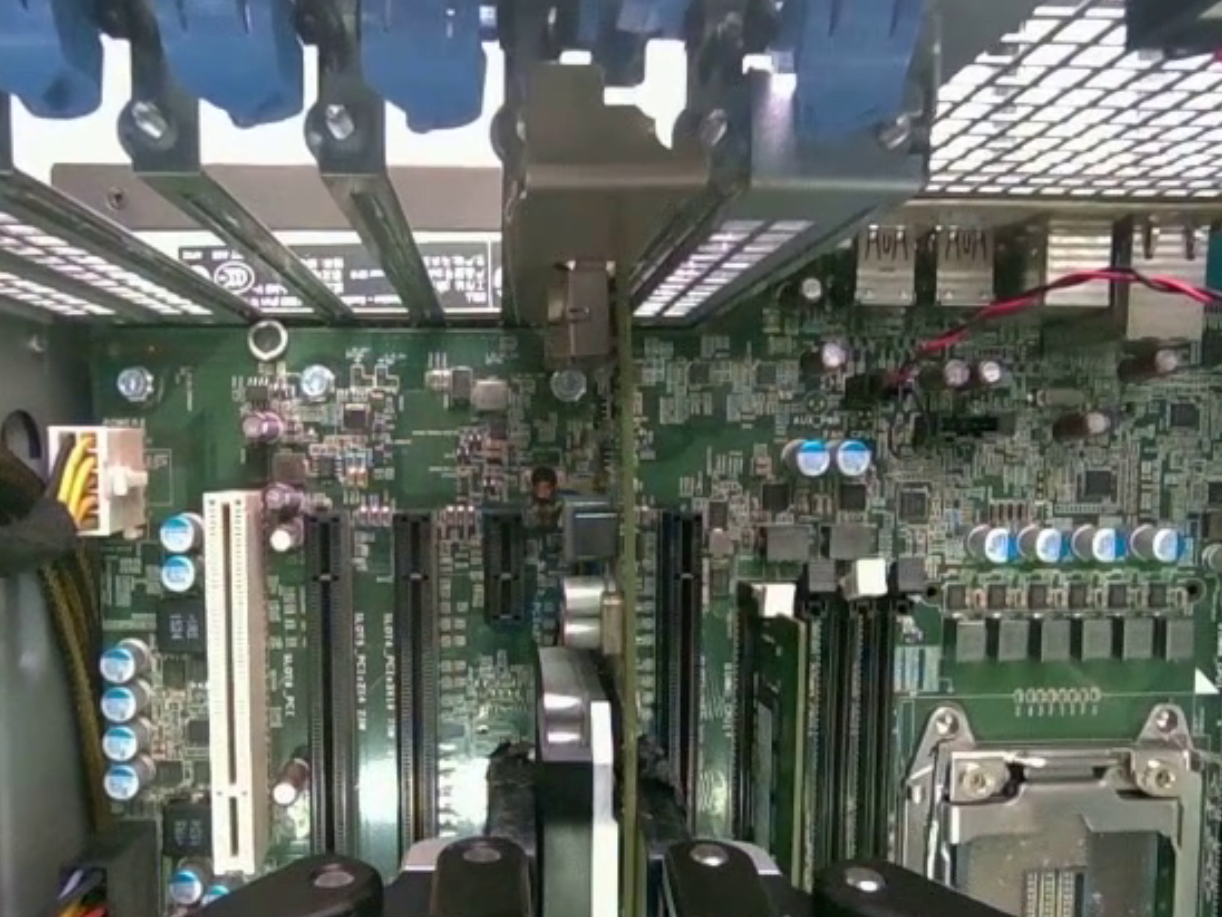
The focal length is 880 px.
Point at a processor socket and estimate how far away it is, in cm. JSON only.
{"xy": [1060, 826], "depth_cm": 21.4}
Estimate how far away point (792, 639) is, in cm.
18.4
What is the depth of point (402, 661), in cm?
20.9
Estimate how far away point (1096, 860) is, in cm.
21.6
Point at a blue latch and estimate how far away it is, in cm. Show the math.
Pixel: (221, 32)
Opposite edges: (166, 55), (296, 24)
Size in the image = √((296 − 166)² + (55 − 24)²) = 134 px
Real size ≈ 1.3 cm
Distance from the camera = focal length × real size ÷ size in the image = 880 × 1.3 ÷ 134 = 8.5 cm
